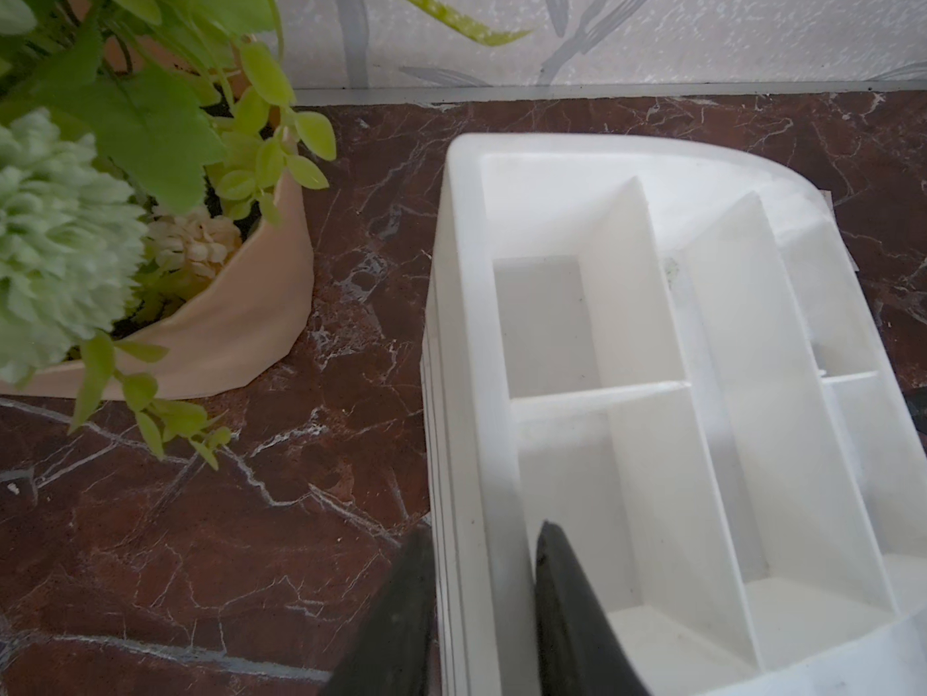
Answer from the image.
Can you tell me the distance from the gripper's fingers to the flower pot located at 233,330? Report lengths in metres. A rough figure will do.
about 0.18 m
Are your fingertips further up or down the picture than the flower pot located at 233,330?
down
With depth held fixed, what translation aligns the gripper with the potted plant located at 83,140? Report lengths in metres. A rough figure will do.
0.10 m left, 0.07 m up
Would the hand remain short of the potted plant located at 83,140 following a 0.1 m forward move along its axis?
no
